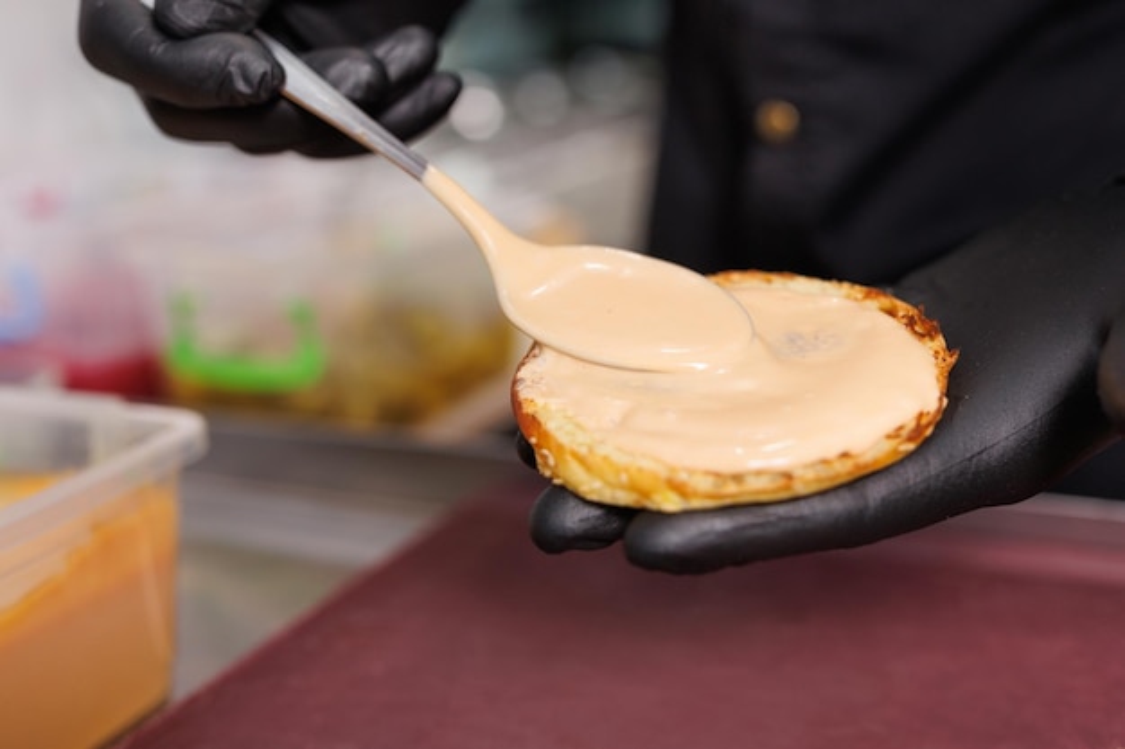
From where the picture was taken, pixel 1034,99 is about 63 cm away.
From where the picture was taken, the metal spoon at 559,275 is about 49 cm away.
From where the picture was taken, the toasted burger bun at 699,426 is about 44 cm away.
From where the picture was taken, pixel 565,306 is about 49 cm away.
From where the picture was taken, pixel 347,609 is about 55 cm away.
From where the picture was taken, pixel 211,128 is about 55 cm away.
